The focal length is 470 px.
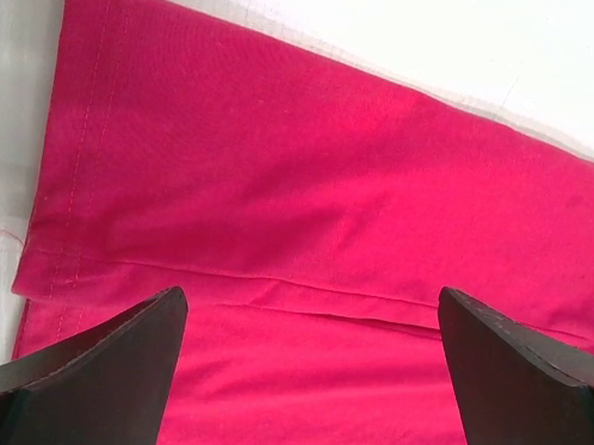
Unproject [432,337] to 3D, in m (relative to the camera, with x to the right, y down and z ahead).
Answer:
(0.081, 0.068, 0.273)

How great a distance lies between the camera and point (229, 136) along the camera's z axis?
0.658 ft

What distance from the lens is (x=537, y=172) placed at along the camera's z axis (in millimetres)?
251

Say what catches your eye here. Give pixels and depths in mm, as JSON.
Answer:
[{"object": "red cloth", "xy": [323, 212], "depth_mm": 224}]

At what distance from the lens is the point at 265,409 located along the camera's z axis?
258 millimetres

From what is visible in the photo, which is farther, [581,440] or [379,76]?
[379,76]

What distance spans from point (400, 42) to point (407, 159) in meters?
0.053

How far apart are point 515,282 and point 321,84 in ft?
0.557

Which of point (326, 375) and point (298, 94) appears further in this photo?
point (326, 375)

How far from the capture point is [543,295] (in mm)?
284

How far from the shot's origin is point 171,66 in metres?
0.185

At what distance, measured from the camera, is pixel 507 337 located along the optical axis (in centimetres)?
9.7

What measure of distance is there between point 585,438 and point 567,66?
0.232 meters

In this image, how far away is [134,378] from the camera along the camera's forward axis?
0.356 feet

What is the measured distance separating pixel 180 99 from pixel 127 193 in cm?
4.5

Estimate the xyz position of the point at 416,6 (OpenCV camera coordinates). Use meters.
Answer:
(0.053, -0.096, 0.209)

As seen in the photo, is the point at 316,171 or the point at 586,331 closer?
the point at 316,171

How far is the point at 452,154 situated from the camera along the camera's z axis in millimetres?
232
